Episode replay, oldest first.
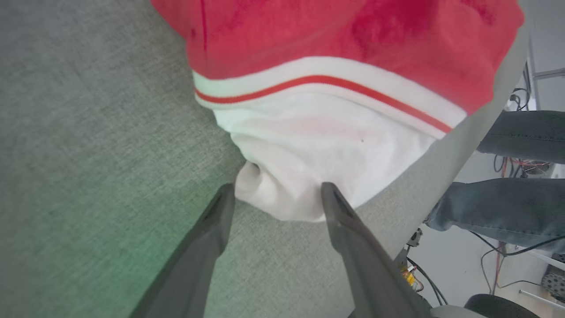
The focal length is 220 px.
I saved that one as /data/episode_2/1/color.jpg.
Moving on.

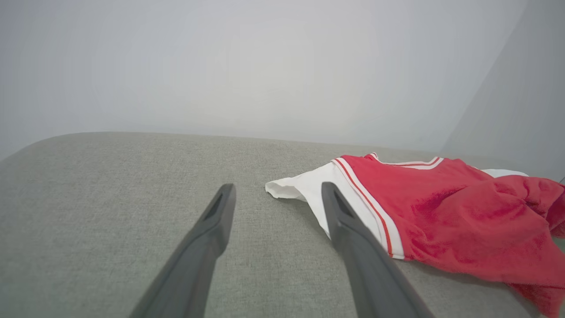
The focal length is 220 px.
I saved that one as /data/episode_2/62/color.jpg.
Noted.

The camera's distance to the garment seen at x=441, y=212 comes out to 0.22 m.
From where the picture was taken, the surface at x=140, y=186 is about 0.24 m away.
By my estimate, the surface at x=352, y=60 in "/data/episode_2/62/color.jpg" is 0.48 m from the camera.
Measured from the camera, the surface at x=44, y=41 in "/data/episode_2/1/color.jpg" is 0.08 m away.
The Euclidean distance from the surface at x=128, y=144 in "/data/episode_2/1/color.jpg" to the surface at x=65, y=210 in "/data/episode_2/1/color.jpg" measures 0.04 m.
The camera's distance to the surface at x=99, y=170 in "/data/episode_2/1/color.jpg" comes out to 0.09 m.
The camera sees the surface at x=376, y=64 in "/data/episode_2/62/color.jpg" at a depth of 0.50 m.
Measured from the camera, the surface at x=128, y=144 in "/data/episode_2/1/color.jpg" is 0.10 m away.
